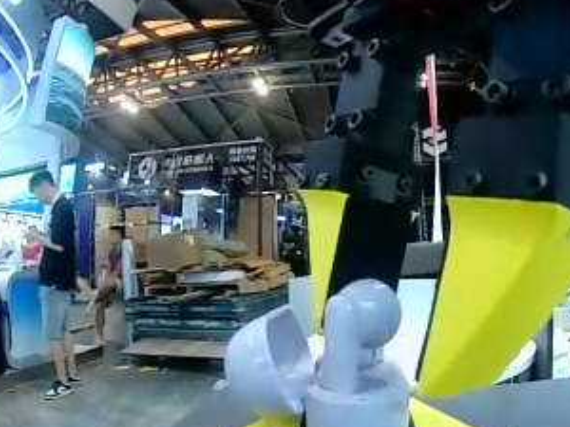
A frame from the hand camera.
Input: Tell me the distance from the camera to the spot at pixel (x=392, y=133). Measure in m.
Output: approx. 0.09 m
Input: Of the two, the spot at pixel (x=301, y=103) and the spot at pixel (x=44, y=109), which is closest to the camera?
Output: the spot at pixel (x=44, y=109)
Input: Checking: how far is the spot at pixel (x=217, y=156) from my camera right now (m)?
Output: approx. 5.73 m
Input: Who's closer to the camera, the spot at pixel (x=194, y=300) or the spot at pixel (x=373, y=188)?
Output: the spot at pixel (x=373, y=188)
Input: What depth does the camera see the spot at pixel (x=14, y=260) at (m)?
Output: approx. 2.57 m
